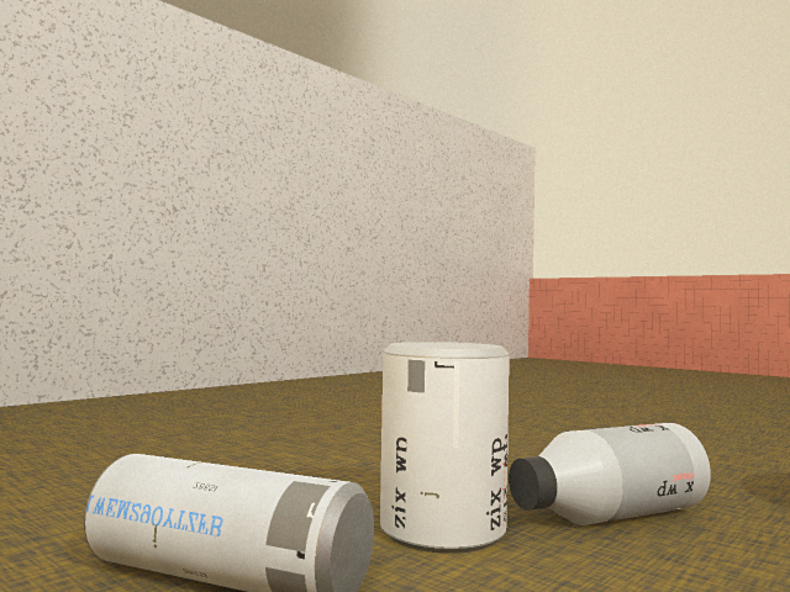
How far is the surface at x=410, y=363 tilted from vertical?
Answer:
approx. 0°
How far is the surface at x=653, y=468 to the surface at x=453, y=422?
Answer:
approx. 140 mm
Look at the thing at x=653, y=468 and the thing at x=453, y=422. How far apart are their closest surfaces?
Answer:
approx. 7 mm
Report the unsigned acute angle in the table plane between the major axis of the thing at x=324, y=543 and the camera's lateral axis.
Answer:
approx. 22°
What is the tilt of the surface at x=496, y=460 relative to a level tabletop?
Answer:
approx. 90°
